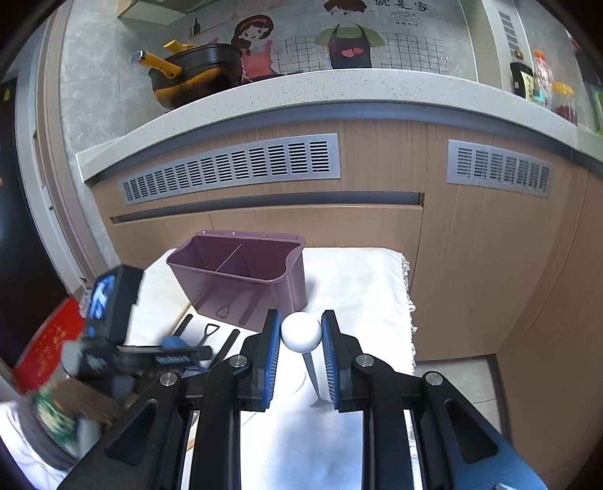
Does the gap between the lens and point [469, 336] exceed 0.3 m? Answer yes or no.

Yes

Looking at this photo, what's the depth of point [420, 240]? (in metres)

0.401 m

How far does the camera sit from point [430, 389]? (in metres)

0.054 m

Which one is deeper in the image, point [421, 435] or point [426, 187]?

Point [426, 187]

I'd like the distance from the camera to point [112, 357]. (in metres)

0.121 m

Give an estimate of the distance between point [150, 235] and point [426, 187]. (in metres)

0.677 m

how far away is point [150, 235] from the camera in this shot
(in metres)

0.558 m

